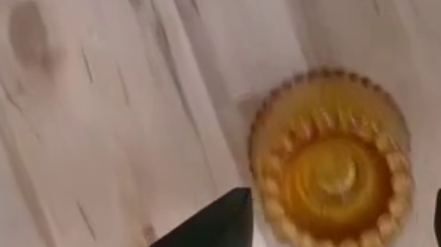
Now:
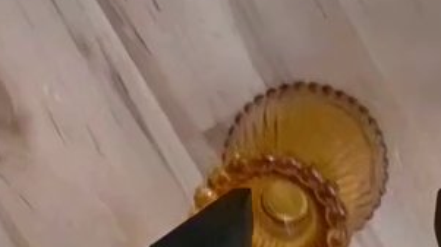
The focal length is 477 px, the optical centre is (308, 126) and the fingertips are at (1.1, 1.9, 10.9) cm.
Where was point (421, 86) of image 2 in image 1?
out of view
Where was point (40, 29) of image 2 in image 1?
out of view
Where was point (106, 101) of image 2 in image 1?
[145, 52]
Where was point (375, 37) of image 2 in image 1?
[421, 42]
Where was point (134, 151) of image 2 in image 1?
[162, 104]
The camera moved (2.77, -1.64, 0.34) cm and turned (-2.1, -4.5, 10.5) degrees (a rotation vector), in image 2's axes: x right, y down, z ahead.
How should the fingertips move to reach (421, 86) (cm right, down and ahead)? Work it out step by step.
In image 1: out of view, so can't triangulate
Depth by eye ≈ 19.0 cm
Right of the camera = (x − centre x) × depth ÷ focal length = (421 − 308) × 19.0 ÷ 477 = 4.5 cm
Down from the camera = (y − centre y) × depth ÷ focal length = (86 − 126) × 19.0 ÷ 477 = -1.6 cm
From the fingertips = (right, down, depth) − fingertips = (4.5, -1.6, 19.0) − (1.1, 1.9, 10.9) = (3.4, -3.5, 8.1) cm
Would closing now pinch that exact spot? no
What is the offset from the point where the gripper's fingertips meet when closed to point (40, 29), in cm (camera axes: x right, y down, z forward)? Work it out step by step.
In image 1: out of view, so can't triangulate
Depth by eye ≈ 20.4 cm
Right of the camera = (x − centre x) × depth ÷ focal length = (40 − 308) × 20.4 ÷ 477 = -11.5 cm
Down from the camera = (y − centre y) × depth ÷ focal length = (29 − 126) × 20.4 ÷ 477 = -4.1 cm
From the fingertips = (right, down, depth) − fingertips = (-11.5, -4.1, 20.4) − (1.1, 1.9, 10.9) = (-12.6, -6.0, 9.5) cm
Would closing now pinch that exact spot? no
